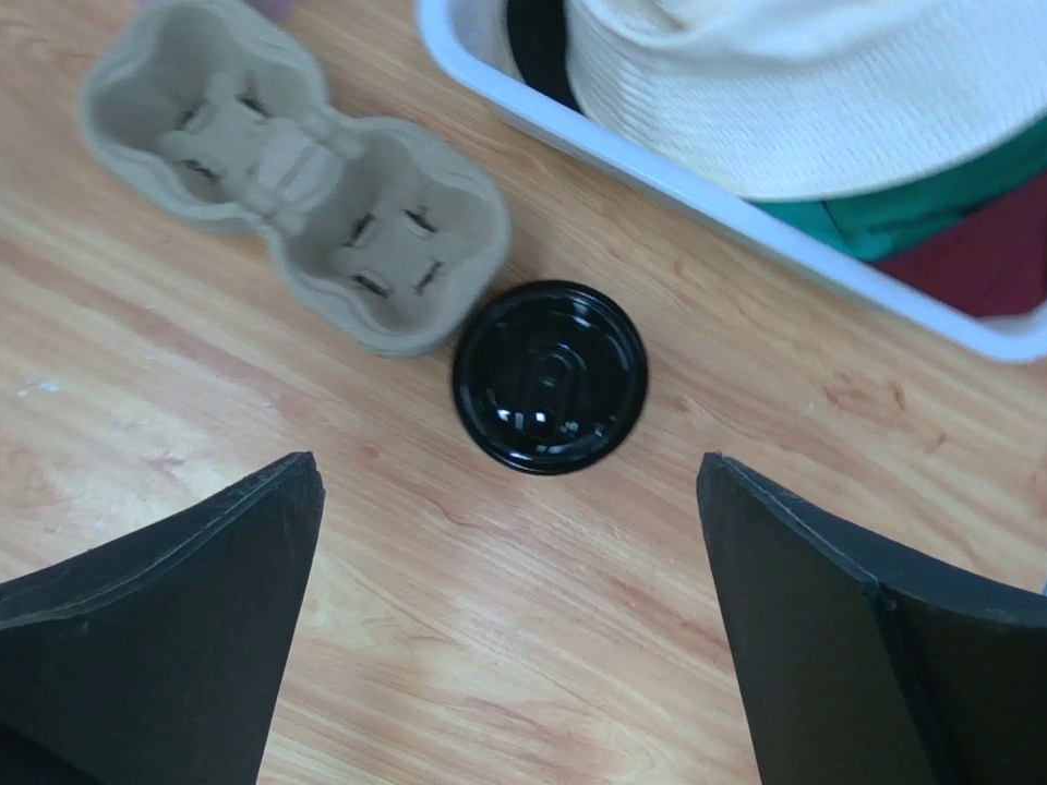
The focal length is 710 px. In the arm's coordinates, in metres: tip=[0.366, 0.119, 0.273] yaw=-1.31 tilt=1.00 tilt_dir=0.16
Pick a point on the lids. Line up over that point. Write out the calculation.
Lids: pixel (549, 377)
Going straight down, the gripper lands at: (449, 470)
Gap right in the image: about 0.044 m
Gap up in the image: about 0.044 m
Image right, in the arm's axes = (cos(yaw), sin(yaw)) = (cos(-1.31), sin(-1.31)) = (0.258, -0.966)
Image up, in the arm's axes = (-sin(yaw), cos(yaw)) = (0.966, 0.258)
Move = gap right * image right + gap up * image up = 0.044 * (0.258, -0.966) + 0.044 * (0.966, 0.258) = (0.054, -0.031) m
New position = tip + move = (0.366, 0.119) + (0.054, -0.031) = (0.420, 0.088) m
Distance to move = sqrt(0.054^2 + (-0.031)^2) = 0.062 m
Lined up already (within 0.02 m)? 0.062 >= 0.02, so no
